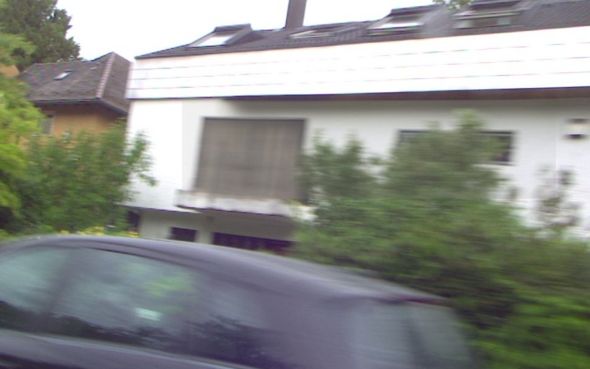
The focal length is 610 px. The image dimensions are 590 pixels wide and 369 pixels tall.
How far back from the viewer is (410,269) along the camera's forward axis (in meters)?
6.81

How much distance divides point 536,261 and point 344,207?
9.10 feet

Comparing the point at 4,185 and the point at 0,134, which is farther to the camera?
the point at 4,185

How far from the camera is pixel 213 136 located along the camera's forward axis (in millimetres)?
15239

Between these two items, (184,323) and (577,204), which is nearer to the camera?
(184,323)

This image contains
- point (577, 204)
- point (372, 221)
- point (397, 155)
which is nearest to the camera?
point (372, 221)

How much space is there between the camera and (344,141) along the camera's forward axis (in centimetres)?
881

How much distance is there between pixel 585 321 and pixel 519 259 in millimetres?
892

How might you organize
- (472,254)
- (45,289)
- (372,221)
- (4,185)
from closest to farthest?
(45,289) < (472,254) < (372,221) < (4,185)

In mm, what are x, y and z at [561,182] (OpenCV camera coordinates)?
(4451, 9, 10536)

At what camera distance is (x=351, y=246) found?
7.28 m

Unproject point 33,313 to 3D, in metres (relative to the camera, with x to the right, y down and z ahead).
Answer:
(-1.24, 0.58, 2.81)

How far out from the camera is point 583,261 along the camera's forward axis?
6.17 m

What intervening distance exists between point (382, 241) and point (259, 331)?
212 inches

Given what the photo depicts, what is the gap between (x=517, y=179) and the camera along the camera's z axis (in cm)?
1206

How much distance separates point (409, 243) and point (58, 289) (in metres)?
4.65

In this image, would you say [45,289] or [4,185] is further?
[4,185]

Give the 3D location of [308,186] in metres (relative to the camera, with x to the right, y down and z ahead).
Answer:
(0.18, 0.04, 8.48)

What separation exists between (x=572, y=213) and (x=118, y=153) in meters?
9.20

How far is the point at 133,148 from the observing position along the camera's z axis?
1651cm

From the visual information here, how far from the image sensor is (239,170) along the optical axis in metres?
15.4

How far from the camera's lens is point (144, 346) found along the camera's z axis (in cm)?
420

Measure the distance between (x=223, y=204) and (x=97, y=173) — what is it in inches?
113
